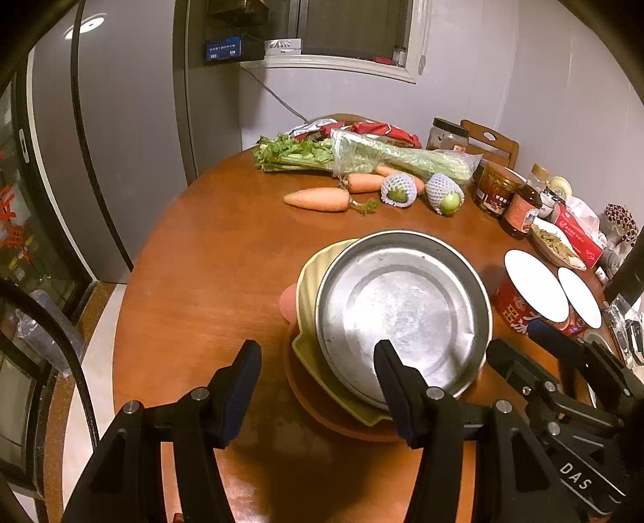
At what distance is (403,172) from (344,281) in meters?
0.268

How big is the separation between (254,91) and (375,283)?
130.8 cm

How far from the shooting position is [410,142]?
1.324 feet

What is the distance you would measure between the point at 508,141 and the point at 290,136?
1274 mm

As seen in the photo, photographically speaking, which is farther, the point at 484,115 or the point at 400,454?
the point at 484,115

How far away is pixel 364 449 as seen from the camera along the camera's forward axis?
0.459 feet

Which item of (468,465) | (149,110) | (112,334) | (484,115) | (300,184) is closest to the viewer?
(468,465)

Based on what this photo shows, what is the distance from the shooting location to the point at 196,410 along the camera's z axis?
6.5 centimetres

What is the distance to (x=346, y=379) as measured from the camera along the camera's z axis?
0.464 ft

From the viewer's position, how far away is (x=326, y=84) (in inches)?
38.04

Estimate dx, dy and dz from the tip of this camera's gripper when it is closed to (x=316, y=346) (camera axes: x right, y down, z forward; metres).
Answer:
(-0.002, 0.006, 0.022)

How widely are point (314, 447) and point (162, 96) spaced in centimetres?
85.5

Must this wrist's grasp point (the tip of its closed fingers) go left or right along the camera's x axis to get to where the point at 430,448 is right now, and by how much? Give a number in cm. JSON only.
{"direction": "right", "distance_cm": 3.1}

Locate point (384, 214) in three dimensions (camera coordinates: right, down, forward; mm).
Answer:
(94, -97, 340)

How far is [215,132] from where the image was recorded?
2.715ft

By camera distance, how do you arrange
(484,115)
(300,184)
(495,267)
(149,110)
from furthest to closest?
(484,115)
(149,110)
(300,184)
(495,267)

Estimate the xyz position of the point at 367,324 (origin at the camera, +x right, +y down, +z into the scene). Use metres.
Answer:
(0.033, 0.030, 0.170)

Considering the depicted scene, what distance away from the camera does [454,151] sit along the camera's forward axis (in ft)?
1.293

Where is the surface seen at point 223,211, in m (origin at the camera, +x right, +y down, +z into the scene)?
(-0.133, -0.098, 0.316)

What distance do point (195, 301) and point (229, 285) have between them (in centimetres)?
3.8

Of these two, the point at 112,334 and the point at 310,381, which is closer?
the point at 310,381

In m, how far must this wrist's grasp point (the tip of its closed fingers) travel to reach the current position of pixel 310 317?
0.033

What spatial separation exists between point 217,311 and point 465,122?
133.2 centimetres

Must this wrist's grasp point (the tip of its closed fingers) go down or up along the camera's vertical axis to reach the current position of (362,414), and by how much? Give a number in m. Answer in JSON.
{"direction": "down", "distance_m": 0.045}

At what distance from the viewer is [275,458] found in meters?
0.132

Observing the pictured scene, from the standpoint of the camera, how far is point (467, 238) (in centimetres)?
32.8
